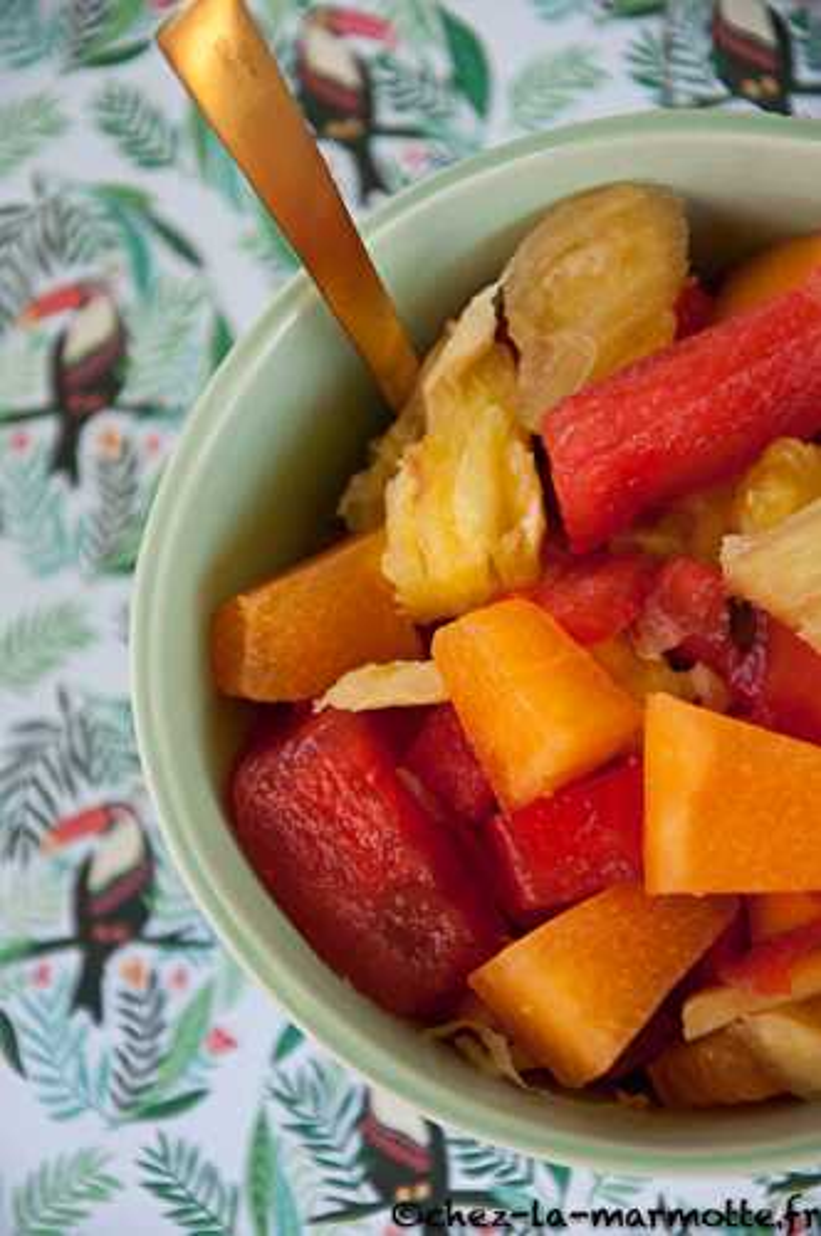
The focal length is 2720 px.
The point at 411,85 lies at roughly 50.9cm from the camera.
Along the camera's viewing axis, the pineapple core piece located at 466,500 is 40.3cm out.
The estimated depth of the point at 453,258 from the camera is 41.8cm.
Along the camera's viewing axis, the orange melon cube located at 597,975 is 39.1cm out.
